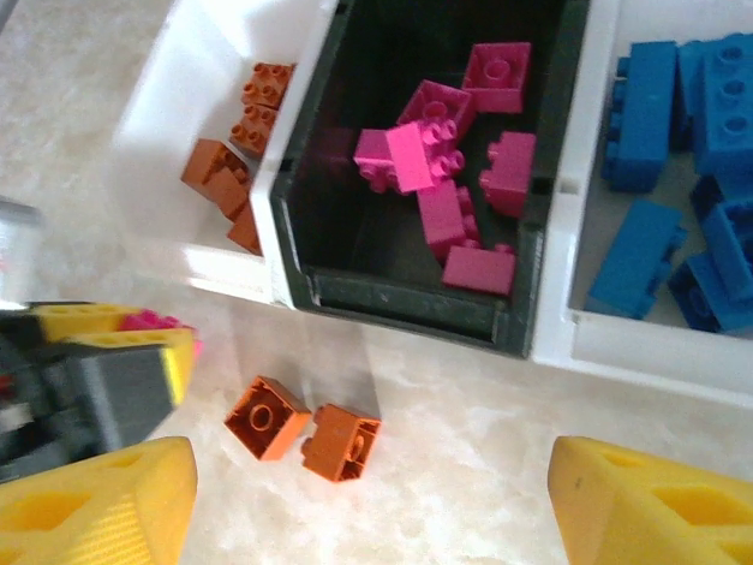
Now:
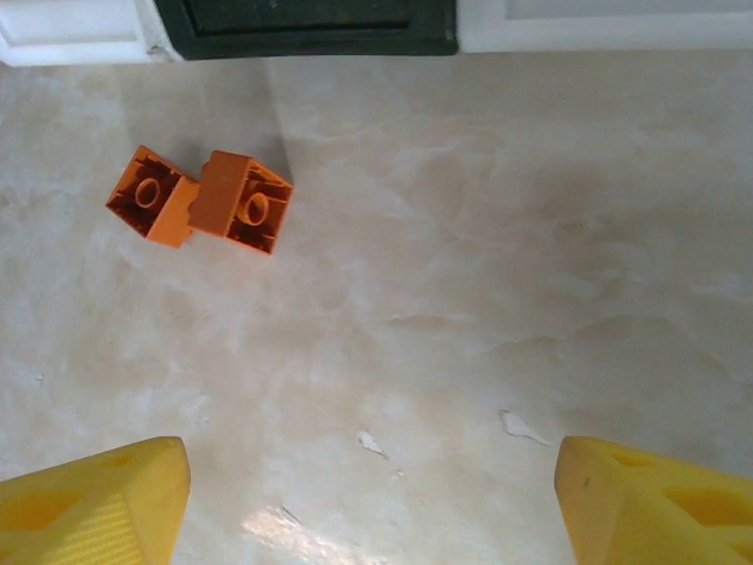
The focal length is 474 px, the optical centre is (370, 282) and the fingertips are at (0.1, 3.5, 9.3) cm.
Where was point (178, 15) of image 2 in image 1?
[303, 288]
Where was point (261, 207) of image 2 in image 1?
[358, 444]
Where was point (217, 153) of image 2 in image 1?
[331, 406]
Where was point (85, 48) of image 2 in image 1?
[216, 285]
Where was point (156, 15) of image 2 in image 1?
[285, 284]
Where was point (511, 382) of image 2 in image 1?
out of view
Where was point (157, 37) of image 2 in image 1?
[282, 297]
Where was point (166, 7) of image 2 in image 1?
[295, 281]
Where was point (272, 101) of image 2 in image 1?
[363, 340]
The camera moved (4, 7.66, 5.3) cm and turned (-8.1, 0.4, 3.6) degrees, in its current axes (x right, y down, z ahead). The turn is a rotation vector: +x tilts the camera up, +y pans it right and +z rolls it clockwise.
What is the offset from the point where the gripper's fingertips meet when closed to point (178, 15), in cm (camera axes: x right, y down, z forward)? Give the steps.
In image 1: (303, 288)
Lens distortion: small
Without the rotation = (303, 288) rotated by (8.1, -0.4, -3.6) degrees = (297, 225)
Disparity in y = 225 - 15 = 210 px
Pixels from centre = 225 - 282 = -57 px
Depth = (focal length · move down - pixels from centre · move ahead) / disparity = (474 · 7.66 - (-57) · 5.3) / 210 = (3630.84 - (-302.1)) / 210 = 3932.94 / 210 = 18.7 cm
Right of the camera ≈ -7.7 cm
Down from the camera ≈ -10.7 cm
From the fingertips = (right, down, depth) - fingertips = (-7.7, -10.7, 18.7) - (0.1, 3.5, 9.3) = (-7.8, -14.2, 9.4) cm
If I closed now, would that point be between the fingertips? no
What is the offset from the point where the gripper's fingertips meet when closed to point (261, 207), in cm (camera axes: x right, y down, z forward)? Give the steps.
In image 1: (358, 444)
Lens distortion: small
Without the rotation = (358, 444) rotated by (8.1, -0.4, -3.6) degrees = (363, 373)
Disparity in y = 373 - 207 = 166 px
Pixels from centre = 373 - 282 = 91 px
Depth = (focal length · move down - pixels from centre · move ahead) / disparity = (474 · 7.66 - 91 · 5.3) / 166 = (3630.84 - 482.3) / 166 = 3148.54 / 166 = 19.0 cm
Right of the camera = (x - centre x) · depth / focal length = (261 - 370) · 19.0 / 474 = -4.4 cm
Down from the camera = (y - centre y) · depth / focal length = (207 - 282) · 19.0 / 474 = -3.0 cm
From the fingertips = (right, down, depth) - fingertips = (-4.4, -3.0, 19.0) - (0.1, 3.5, 9.3) = (-4.5, -6.5, 9.7) cm
If I closed now, would that point be between the fingertips? no
